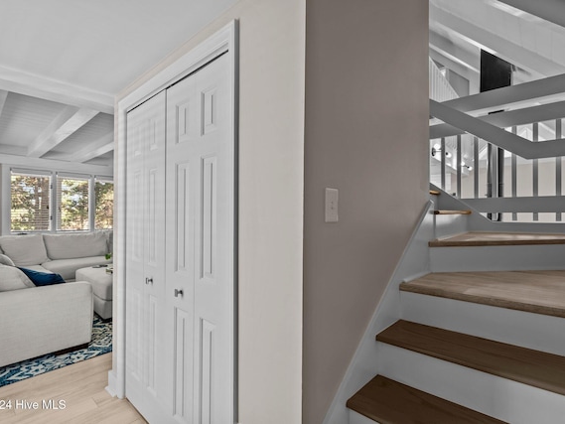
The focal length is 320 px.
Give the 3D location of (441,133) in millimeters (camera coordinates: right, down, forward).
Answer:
(1379, -679, 2693)

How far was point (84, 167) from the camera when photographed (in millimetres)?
7621

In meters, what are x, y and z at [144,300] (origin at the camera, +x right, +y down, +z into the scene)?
(-0.88, 0.57, 2.06)

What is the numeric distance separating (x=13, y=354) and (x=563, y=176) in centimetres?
937

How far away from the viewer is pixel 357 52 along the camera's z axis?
4.08ft

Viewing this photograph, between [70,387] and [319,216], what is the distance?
98.0 inches

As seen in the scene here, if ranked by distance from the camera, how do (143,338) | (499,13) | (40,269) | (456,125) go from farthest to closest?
1. (40,269)
2. (499,13)
3. (456,125)
4. (143,338)

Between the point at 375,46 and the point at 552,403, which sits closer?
the point at 552,403

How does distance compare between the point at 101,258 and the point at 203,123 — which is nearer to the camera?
the point at 203,123

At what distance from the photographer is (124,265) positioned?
2.30m

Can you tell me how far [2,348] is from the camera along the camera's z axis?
2.61 meters

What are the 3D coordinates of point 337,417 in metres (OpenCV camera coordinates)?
(0.20, 0.73, 1.12)

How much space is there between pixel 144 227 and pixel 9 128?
4903 millimetres

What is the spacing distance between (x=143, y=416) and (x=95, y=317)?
2483 mm

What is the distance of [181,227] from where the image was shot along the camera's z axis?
1.70 meters

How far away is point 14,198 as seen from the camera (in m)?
6.80

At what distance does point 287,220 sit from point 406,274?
32.7 inches

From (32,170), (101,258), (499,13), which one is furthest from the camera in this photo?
(32,170)

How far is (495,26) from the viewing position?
3068 mm

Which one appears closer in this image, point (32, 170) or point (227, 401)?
point (227, 401)

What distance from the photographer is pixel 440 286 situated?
1424 mm

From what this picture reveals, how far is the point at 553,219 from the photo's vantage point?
5209 millimetres

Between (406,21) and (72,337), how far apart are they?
3601mm
